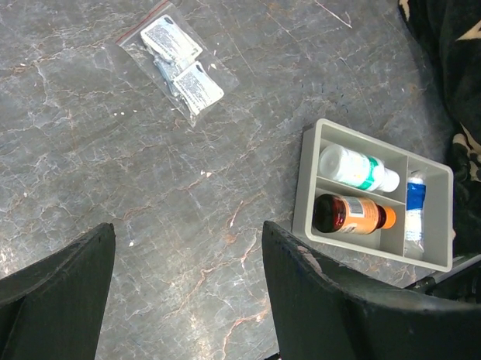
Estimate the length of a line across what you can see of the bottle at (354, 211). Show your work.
Actual span ≈ 4.1 cm
Edges: (353, 233), (355, 197)
Apparent span = √((355 - 353)² + (233 - 197)²) = 36 px
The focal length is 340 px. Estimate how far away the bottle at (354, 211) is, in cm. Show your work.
Depth = focal length × actual span / apparent span = 340 × 4.1 / 36 = 38.7 cm
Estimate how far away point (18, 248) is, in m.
0.29
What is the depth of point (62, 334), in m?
0.09
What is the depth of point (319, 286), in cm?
8.1
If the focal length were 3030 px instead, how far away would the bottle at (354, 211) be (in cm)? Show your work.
Depth = focal length × actual span / apparent span = 3030 × 4.1 / 36 = 345.1 cm
